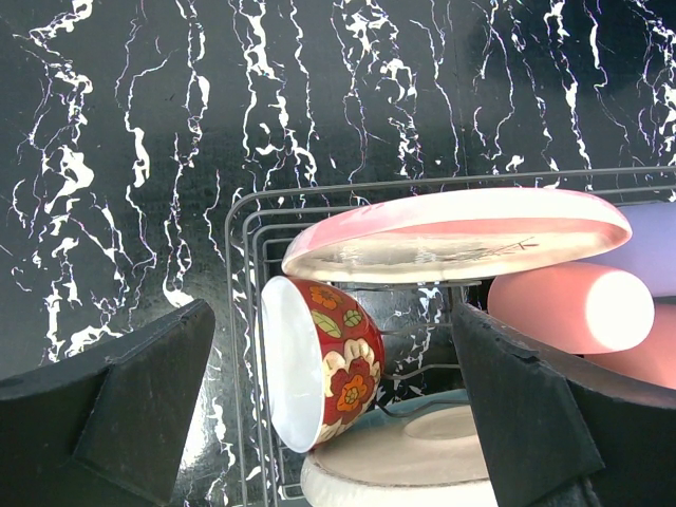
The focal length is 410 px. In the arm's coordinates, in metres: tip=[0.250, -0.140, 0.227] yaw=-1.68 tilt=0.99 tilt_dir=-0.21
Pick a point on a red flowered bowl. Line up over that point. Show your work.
Red flowered bowl: at (324, 353)
Going straight down, the gripper lands at: (310, 307)
Offset right in the picture ~ 0.008 m
Offset up in the picture ~ -0.025 m
Picture right, in the arm's axes = (cos(yaw), sin(yaw)) = (cos(-1.68), sin(-1.68)) = (-0.109, -0.994)
Picture up, in the arm's axes = (-sin(yaw), cos(yaw)) = (0.994, -0.109)
Move = offset right * picture right + offset up * picture up = 0.008 * (-0.109, -0.994) + (-0.025) * (0.994, -0.109) = (-0.026, -0.005) m
Goal = tip + move = (0.250, -0.140) + (-0.026, -0.005) = (0.224, -0.145) m
Distance to move = sqrt((-0.026)**2 + (-0.005)**2) = 0.026 m
Lined up to begin with (within 0.02 m)? 0.026 >= 0.02, so no
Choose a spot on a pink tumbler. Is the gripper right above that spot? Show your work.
Pink tumbler: at (578, 306)
Going straight down, the gripper lands at: (310, 307)
Offset right in the picture ~ 0.177 m
Offset up in the picture ~ 0.002 m
Picture right, in the arm's axes = (cos(yaw), sin(yaw)) = (cos(-1.68), sin(-1.68)) = (-0.109, -0.994)
Picture up, in the arm's axes = (-sin(yaw), cos(yaw)) = (0.994, -0.109)
Move = offset right * picture right + offset up * picture up = 0.177 * (-0.109, -0.994) + 0.002 * (0.994, -0.109) = (-0.017, -0.176) m
Goal = tip + move = (0.250, -0.140) + (-0.017, -0.176) = (0.233, -0.316) m
Distance to move = sqrt((-0.017)**2 + (-0.176)**2) = 0.177 m
Lined up (within 0.02 m)? 0.177 >= 0.02, so no
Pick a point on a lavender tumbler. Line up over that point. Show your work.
Lavender tumbler: at (646, 256)
Going straight down, the gripper lands at: (310, 307)
Offset right in the picture ~ 0.264 m
Offset up in the picture ~ 0.042 m
Picture right, in the arm's axes = (cos(yaw), sin(yaw)) = (cos(-1.68), sin(-1.68)) = (-0.109, -0.994)
Picture up, in the arm's axes = (-sin(yaw), cos(yaw)) = (0.994, -0.109)
Move = offset right * picture right + offset up * picture up = 0.264 * (-0.109, -0.994) + 0.042 * (0.994, -0.109) = (0.013, -0.267) m
Goal = tip + move = (0.250, -0.140) + (0.013, -0.267) = (0.263, -0.407) m
Distance to move = sqrt(0.013**2 + (-0.267)**2) = 0.267 m
Lined up to begin with (within 0.02 m)? 0.267 >= 0.02, so no
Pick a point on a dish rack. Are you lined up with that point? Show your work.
Dish rack: at (276, 465)
Going straight down, the gripper lands at: (310, 307)
Offset right in the picture ~ -0.014 m
Offset up in the picture ~ -0.134 m
Picture right, in the arm's axes = (cos(yaw), sin(yaw)) = (cos(-1.68), sin(-1.68)) = (-0.109, -0.994)
Picture up, in the arm's axes = (-sin(yaw), cos(yaw)) = (0.994, -0.109)
Move = offset right * picture right + offset up * picture up = -0.014 * (-0.109, -0.994) + (-0.134) * (0.994, -0.109) = (-0.132, 0.029) m
Goal = tip + move = (0.250, -0.140) + (-0.132, 0.029) = (0.118, -0.111) m
Distance to move = sqrt((-0.132)**2 + 0.029**2) = 0.135 m
Lined up (within 0.02 m)? 0.135 >= 0.02, so no
